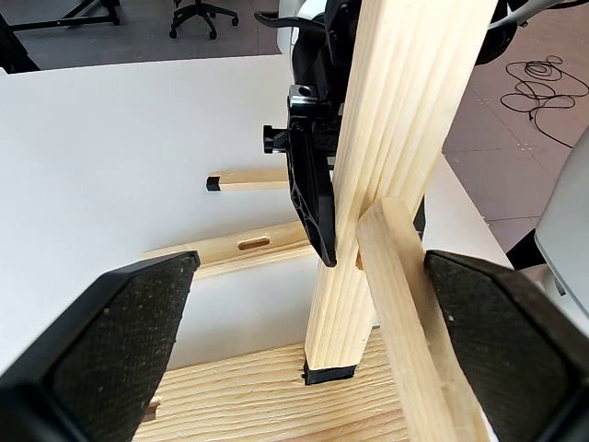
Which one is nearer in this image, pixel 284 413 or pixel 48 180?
pixel 284 413

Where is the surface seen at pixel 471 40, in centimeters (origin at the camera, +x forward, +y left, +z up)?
(8.4, -5.0, 6.0)

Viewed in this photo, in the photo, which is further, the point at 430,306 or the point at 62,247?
the point at 62,247

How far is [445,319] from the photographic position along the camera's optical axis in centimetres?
8.1

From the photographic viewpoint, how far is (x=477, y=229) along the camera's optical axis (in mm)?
305

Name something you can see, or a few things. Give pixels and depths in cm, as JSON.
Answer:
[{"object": "thin crossbar", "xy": [405, 314], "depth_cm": 9.0}]

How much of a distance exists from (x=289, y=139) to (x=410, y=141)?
0.225 feet

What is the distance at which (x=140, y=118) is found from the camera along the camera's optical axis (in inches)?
16.49

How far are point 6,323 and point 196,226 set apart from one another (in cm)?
17.9

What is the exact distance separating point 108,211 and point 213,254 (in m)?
0.154

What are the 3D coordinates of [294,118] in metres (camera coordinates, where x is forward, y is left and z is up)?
(0.149, 0.005, 0.065)

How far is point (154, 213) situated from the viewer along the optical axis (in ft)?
1.024

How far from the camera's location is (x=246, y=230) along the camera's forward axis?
0.298m

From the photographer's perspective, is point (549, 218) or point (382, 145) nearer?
point (382, 145)

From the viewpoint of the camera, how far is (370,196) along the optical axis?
0.114 metres

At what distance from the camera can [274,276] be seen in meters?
0.264

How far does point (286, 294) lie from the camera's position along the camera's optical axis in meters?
0.253
